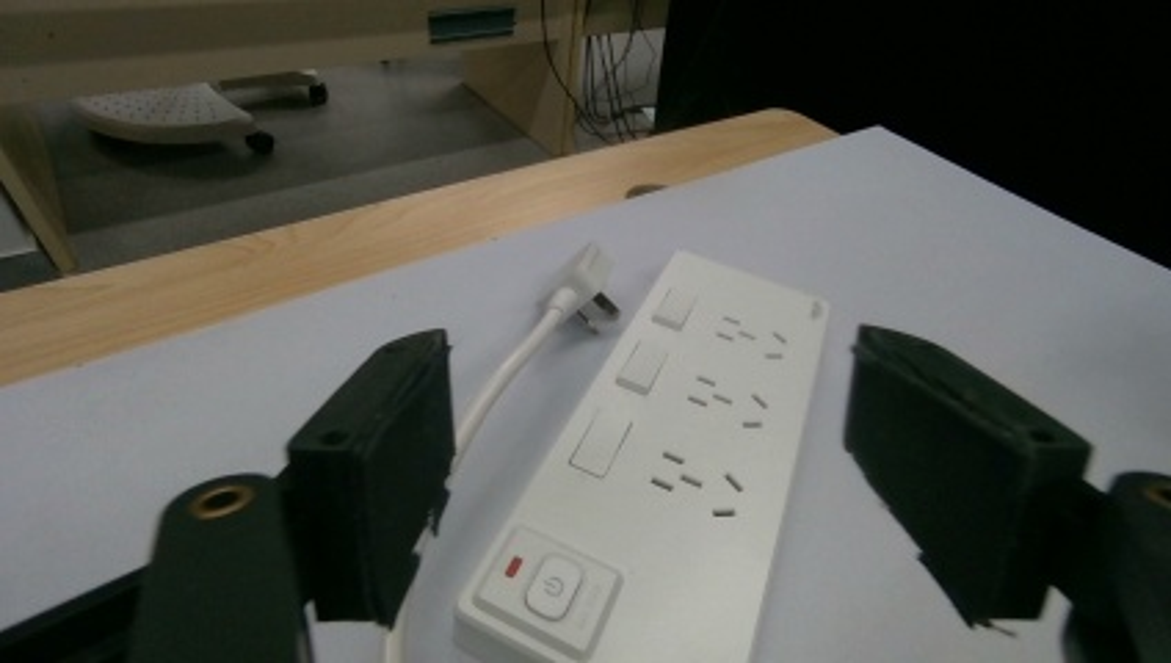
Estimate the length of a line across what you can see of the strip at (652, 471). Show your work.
Actual size ≈ 8.5 cm
Opposite edges: (554, 447), (784, 505)
Size in the image = √((784 − 554)² + (505 − 447)²) = 237 px
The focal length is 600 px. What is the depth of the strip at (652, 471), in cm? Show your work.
Depth = focal length × actual size ÷ size in the image = 600 × 8.5 ÷ 237 = 21.5 cm
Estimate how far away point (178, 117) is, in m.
1.49
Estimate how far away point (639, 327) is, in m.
0.27
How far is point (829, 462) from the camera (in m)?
0.26
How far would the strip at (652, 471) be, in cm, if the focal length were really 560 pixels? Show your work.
Depth = focal length × actual size ÷ size in the image = 560 × 8.5 ÷ 237 = 20.1 cm
